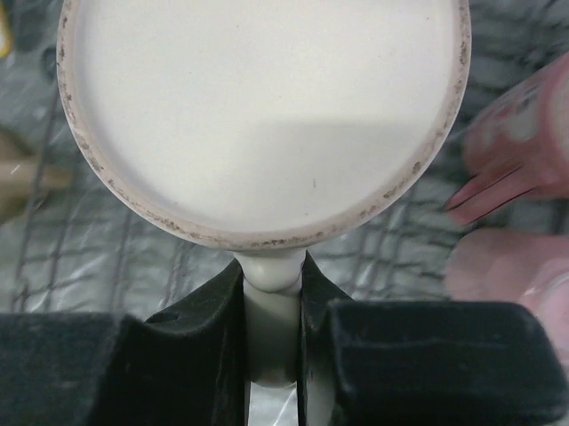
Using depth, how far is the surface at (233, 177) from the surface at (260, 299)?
Around 3.9 centimeters

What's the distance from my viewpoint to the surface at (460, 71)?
Around 7.4 centimeters

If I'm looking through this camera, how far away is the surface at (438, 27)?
Around 7.3 centimeters

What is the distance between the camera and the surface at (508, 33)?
Around 30.1 centimeters

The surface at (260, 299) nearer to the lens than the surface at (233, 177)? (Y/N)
N

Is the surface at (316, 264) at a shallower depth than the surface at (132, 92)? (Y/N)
N

